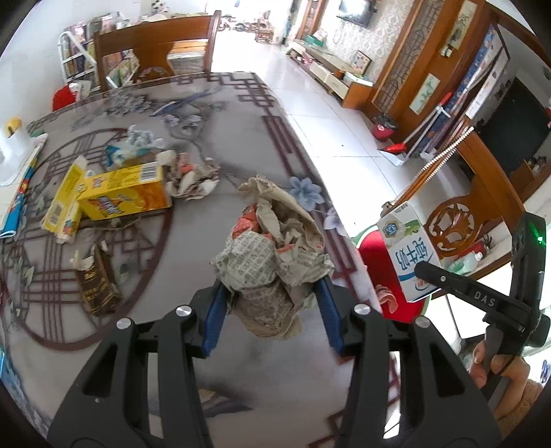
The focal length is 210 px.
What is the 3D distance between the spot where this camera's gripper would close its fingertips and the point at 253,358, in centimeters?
13.9

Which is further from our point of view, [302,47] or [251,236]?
[302,47]

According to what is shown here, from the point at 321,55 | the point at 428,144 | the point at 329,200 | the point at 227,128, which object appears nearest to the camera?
the point at 329,200

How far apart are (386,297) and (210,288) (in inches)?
19.51

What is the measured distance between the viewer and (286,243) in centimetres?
10.7

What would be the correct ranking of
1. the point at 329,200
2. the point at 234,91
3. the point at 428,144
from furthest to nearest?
the point at 428,144, the point at 234,91, the point at 329,200

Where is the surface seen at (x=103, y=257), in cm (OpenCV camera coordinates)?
(-21.2, 5.2, 19.7)

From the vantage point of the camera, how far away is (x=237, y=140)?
36.7 centimetres

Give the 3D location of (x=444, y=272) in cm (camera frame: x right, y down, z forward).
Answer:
(16.6, 5.5, 15.2)

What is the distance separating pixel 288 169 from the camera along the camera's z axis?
352mm

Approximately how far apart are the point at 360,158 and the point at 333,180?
0.48 metres

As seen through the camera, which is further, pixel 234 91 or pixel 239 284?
pixel 234 91

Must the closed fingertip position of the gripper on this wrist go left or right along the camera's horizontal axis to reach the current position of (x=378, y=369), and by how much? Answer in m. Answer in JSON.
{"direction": "right", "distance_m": 0.032}

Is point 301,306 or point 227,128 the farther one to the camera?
point 227,128

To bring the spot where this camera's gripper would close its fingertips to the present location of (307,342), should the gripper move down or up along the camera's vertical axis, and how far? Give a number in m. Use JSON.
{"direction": "down", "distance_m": 0.112}

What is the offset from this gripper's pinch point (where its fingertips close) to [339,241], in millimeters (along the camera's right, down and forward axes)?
(95, 2, 165)

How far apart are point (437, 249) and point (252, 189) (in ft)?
2.20

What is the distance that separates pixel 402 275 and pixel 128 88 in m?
0.76

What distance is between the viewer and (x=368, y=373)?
0.149ft

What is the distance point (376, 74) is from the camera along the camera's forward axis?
6.417 feet

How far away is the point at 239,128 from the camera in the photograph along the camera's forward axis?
388 millimetres

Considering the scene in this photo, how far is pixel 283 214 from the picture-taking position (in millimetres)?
122

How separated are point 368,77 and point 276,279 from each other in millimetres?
2939

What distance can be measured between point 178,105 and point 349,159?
1529mm

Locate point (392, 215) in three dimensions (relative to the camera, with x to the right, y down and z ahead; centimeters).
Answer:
(14.5, -0.1, 23.2)

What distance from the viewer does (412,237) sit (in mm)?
203

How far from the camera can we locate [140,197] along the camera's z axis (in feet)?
0.76
